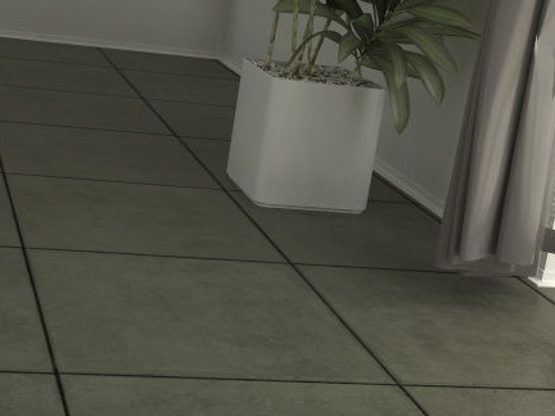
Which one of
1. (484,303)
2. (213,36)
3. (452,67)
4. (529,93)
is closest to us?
(529,93)

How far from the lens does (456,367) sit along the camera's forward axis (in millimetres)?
2229

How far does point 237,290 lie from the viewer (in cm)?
243

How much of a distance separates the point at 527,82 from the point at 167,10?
3196mm

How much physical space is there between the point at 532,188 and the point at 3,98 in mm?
2066

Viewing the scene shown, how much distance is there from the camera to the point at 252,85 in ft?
10.3

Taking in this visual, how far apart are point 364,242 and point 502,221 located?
0.49 metres

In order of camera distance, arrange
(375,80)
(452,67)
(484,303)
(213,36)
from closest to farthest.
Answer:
(484,303) → (452,67) → (375,80) → (213,36)

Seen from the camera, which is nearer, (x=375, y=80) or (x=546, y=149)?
(x=546, y=149)

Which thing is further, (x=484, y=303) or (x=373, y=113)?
(x=373, y=113)

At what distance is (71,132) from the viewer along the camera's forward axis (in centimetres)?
355

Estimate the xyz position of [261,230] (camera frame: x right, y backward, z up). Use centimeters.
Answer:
(-4, -287, -5)

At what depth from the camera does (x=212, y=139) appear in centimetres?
379

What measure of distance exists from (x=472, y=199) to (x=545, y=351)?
0.34m

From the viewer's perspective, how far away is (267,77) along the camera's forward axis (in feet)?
9.94

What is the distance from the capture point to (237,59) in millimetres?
5322

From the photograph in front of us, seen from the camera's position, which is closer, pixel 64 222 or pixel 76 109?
pixel 64 222

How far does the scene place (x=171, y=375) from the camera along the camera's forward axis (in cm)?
197

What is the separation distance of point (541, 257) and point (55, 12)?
3.10 m

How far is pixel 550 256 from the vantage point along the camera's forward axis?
2.83 m

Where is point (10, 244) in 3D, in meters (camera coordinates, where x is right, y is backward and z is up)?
(-0.58, -2.46, -0.08)

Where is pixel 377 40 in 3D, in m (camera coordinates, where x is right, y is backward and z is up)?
(0.26, -3.01, 0.44)

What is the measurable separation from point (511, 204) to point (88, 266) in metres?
0.92
